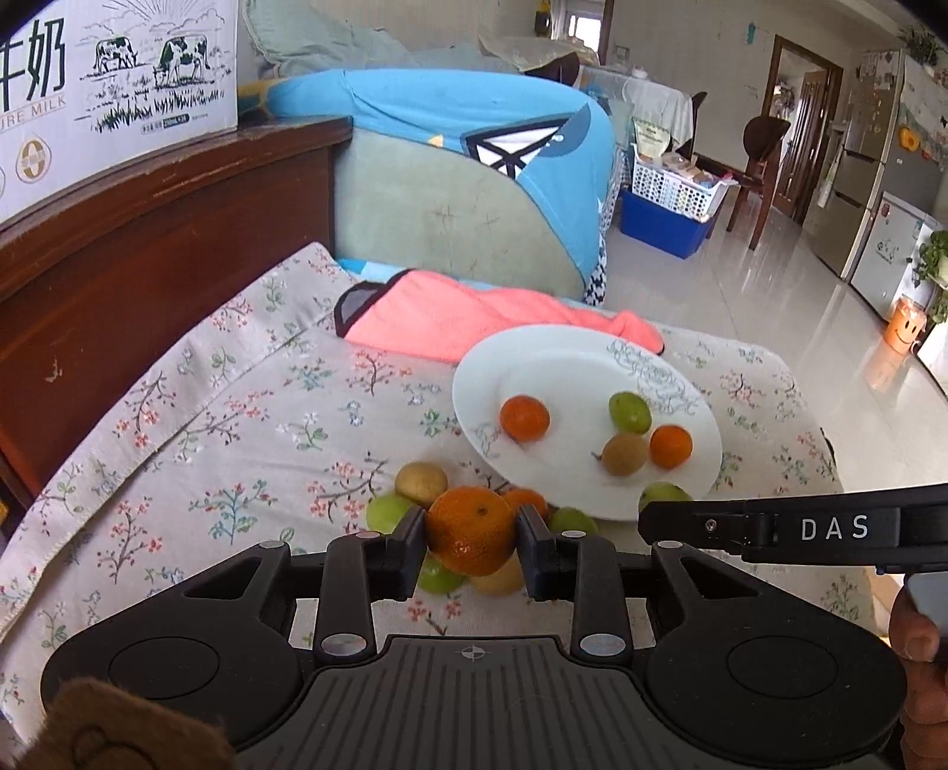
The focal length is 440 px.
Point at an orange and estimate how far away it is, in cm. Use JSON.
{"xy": [468, 525], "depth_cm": 13.0}
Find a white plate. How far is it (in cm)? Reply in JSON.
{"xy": [570, 367], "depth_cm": 35.8}
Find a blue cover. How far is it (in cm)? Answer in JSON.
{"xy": [544, 134], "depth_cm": 38.2}
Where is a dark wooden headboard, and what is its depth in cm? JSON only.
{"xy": [119, 266], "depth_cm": 22.1}
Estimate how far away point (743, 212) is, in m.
2.24
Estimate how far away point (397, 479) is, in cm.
24.2
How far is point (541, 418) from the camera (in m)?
0.28
